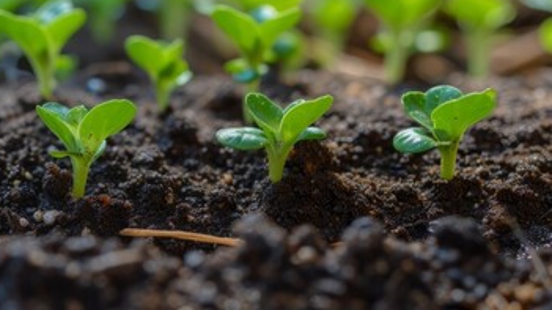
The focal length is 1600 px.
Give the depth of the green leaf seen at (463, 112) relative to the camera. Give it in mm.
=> 420 millimetres
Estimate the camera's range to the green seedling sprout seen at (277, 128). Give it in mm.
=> 429 millimetres
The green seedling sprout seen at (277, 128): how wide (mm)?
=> 30 millimetres
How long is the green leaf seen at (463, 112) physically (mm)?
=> 18 millimetres
